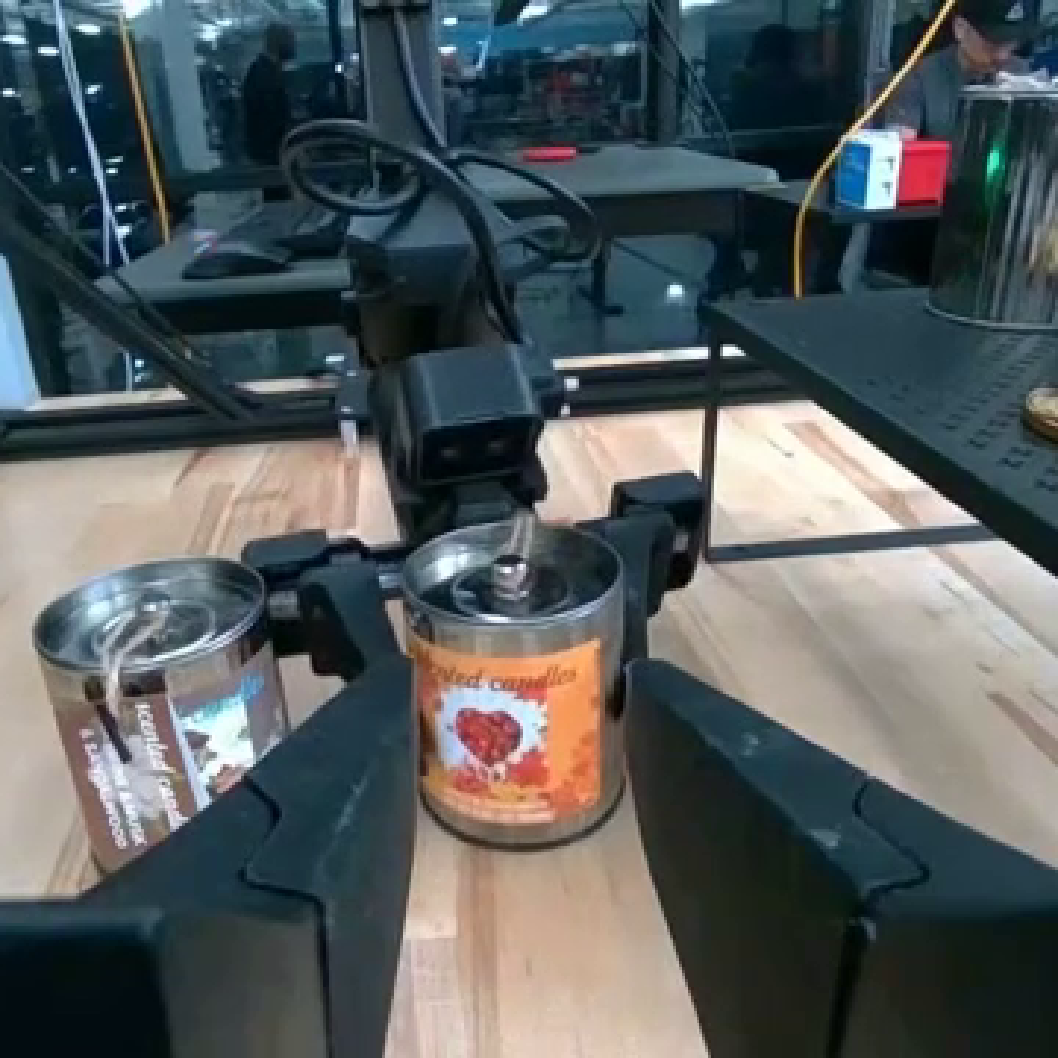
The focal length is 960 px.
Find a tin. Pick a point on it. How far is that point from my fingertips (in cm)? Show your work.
Where the fingertips would meet: pixel (526, 695), depth: about 10.9 cm
Tin: pixel (157, 662), depth: about 28.5 cm
Ahead = object depth - fingertip depth = 28.5 - 10.9 = 17.6 cm
Right of the fingertips: about -9.3 cm
Down from the fingertips: about 2.0 cm
Straight-line distance = sqrt(ahead^2 + right^2 + down^2) = sqrt(17.6^2 + (-9.3)^2 + 2.0^2) = 20.0 cm
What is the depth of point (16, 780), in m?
0.389
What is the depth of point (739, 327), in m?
0.427
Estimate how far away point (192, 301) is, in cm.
107.6
